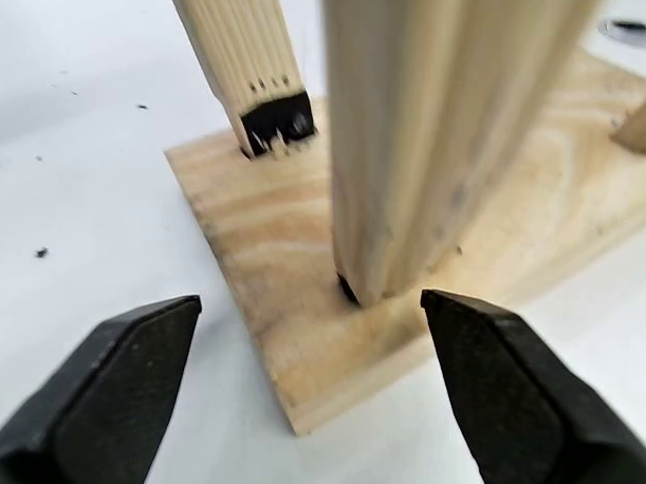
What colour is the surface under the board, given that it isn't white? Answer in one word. White
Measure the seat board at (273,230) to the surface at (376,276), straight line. 0.051m
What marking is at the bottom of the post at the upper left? A black patch with ragged edges
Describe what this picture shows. A flat wooden board lies on a white surface, with wooden posts standing on it. Two black gripper fingers reach in from the bottom corners. A few small dark specks are scattered on the white surface to the left.
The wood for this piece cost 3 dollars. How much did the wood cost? 3 dollars
